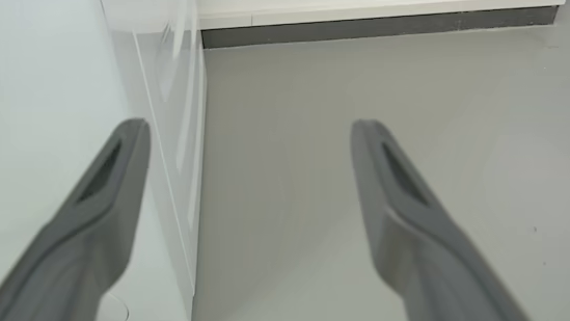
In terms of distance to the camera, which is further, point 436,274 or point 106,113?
point 106,113

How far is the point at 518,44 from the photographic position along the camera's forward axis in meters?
0.97

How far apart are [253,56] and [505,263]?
0.56 meters

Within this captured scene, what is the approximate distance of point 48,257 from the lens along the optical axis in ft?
0.25

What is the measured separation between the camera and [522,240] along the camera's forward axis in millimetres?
678

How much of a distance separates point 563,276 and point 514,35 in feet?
1.71

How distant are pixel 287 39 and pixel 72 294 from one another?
0.96m

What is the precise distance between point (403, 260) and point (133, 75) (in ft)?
0.98

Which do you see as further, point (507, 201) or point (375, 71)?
point (375, 71)

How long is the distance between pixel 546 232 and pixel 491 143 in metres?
0.16

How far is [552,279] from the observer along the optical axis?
0.64 metres

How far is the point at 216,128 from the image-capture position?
2.759 feet

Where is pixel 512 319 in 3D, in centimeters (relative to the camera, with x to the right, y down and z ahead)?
(3.0, 2.1, 7.3)

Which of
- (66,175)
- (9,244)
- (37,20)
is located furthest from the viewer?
(9,244)

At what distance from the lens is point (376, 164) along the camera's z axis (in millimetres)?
102

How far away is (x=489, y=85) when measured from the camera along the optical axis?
35.10 inches

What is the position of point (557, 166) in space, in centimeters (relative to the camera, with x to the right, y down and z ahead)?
(38.3, 0.7, 76.0)

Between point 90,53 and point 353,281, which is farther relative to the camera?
point 353,281

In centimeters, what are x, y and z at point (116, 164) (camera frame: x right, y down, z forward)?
(-3.2, 0.1, 9.6)

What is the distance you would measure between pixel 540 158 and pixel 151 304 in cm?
58.0

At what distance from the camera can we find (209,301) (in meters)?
0.63

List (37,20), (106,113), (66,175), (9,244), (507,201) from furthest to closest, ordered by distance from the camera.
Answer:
(507,201) > (9,244) > (66,175) > (106,113) > (37,20)

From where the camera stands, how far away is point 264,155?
2.612ft
